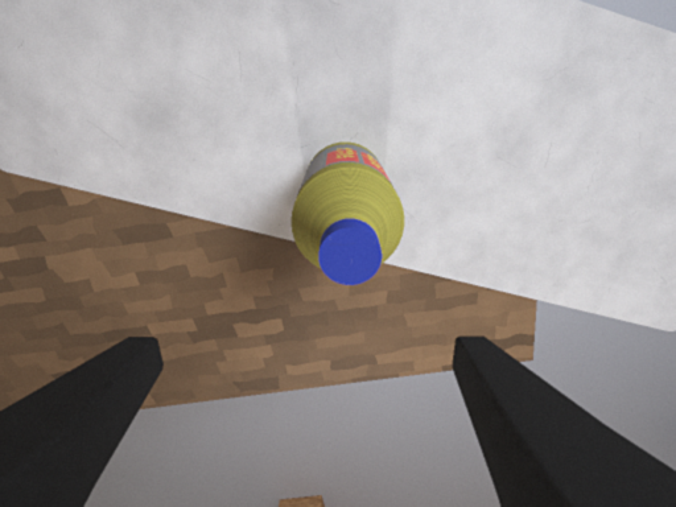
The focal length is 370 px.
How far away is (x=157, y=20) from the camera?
0.266 metres

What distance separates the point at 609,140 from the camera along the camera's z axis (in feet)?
0.985

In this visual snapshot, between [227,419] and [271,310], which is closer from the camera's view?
[271,310]

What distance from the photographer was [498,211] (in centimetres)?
32.5

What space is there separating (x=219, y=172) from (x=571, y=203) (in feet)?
0.992

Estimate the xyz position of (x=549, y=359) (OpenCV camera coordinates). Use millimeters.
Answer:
(783, 393, 1371)

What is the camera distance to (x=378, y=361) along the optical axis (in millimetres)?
393

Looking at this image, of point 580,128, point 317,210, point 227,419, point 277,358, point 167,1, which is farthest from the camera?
point 227,419

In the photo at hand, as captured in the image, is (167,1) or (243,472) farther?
(243,472)

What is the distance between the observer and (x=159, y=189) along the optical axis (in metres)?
0.317

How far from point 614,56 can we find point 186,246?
376mm

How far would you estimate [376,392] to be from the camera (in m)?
1.436

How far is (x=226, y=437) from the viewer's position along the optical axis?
5.039 feet

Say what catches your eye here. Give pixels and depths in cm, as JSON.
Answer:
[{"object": "bottle", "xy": [346, 206], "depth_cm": 19.0}]

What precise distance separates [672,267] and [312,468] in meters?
1.620

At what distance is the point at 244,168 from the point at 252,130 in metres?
0.032

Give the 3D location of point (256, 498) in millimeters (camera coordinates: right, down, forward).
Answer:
(-371, 1119, 1695)

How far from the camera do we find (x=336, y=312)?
14.48 inches
